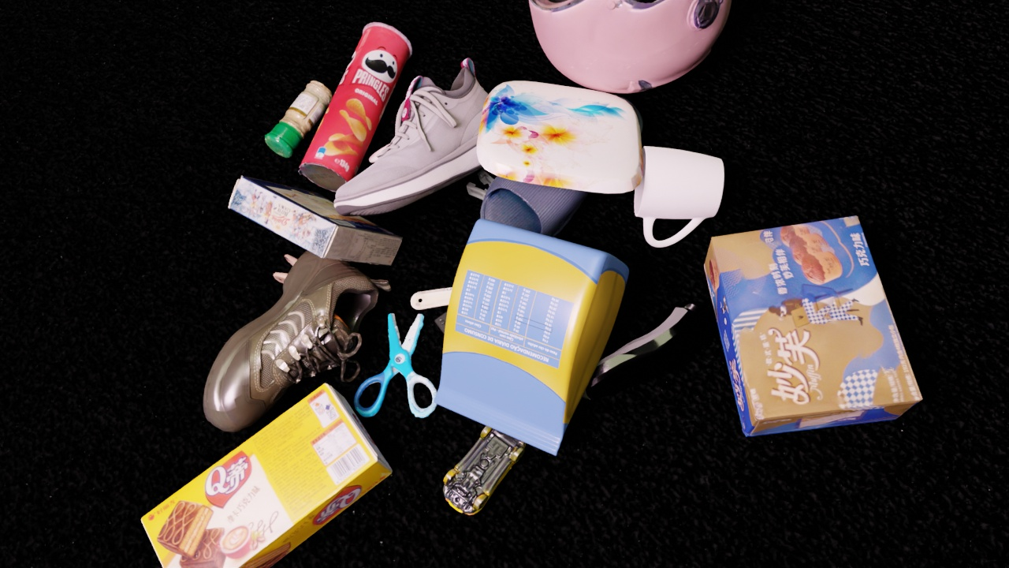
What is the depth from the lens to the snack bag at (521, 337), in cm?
75.2
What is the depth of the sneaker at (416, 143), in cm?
84.5
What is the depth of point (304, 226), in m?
0.823
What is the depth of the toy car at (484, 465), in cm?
74.9
